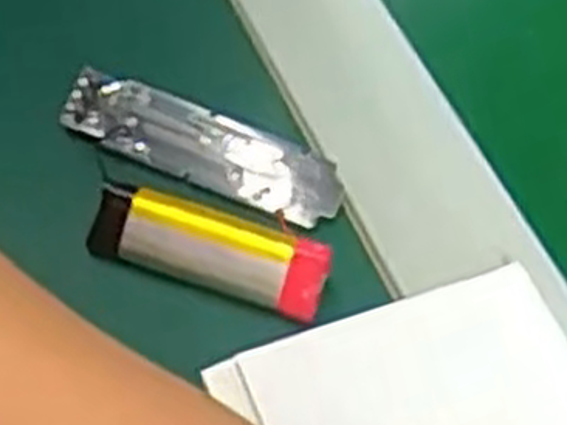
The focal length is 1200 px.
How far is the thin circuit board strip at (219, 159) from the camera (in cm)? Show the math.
Endpoints: (68, 94), (343, 204)
Real span ≈ 7.2 cm
Apparent span = √((343 - 68)² + (204 - 94)²) = 296 px
Depth = focal length · real span / apparent span = 1200 · 7.2 / 296 = 29.2 cm
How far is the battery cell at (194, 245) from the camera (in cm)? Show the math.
Endpoints: (97, 211), (325, 286)
Real span ≈ 5.4 cm
Apparent span = √((325 - 97)² + (286 - 211)²) = 240 px
Depth = focal length · real span / apparent span = 1200 · 5.4 / 240 = 27.0 cm
